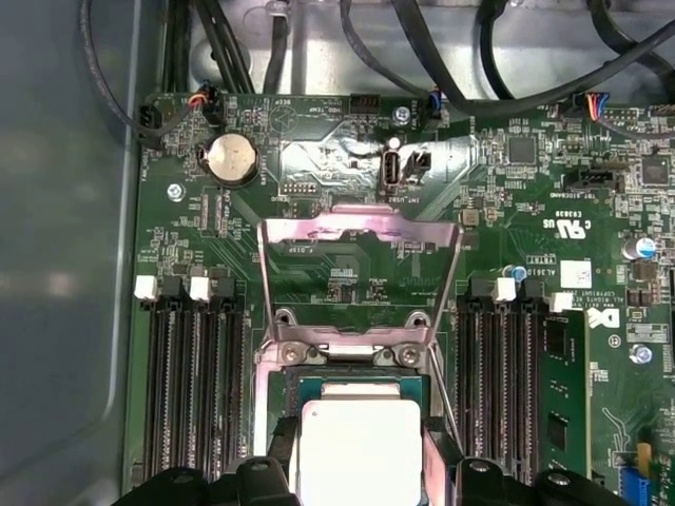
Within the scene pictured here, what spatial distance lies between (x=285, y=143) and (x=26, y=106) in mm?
91

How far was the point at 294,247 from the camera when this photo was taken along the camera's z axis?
175 millimetres

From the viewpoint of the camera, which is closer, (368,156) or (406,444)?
(406,444)

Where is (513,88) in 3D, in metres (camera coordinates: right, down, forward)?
(0.083, -0.080, 0.195)

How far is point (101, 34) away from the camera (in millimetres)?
151

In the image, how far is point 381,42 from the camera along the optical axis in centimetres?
19.7

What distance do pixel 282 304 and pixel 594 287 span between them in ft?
0.432

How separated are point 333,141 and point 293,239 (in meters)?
0.046

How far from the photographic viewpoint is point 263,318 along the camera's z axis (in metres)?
0.173

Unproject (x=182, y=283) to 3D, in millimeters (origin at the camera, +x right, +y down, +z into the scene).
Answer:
(-58, 9, 158)

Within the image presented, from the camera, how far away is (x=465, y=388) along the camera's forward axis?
16.9 cm

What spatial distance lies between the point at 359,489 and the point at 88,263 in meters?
0.124

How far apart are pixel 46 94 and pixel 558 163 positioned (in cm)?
19.1

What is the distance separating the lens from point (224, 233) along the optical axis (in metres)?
0.175

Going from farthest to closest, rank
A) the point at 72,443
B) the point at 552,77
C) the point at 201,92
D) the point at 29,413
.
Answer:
1. the point at 552,77
2. the point at 201,92
3. the point at 72,443
4. the point at 29,413

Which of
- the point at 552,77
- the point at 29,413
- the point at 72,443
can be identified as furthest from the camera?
the point at 552,77

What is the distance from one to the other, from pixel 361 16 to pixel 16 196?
0.163m

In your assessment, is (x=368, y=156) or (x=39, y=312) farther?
(x=368, y=156)

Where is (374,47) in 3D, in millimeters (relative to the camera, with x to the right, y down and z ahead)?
(18, -100, 197)

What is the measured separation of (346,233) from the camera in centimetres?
17.7

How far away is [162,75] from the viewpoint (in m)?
0.195

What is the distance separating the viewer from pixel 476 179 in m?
0.178
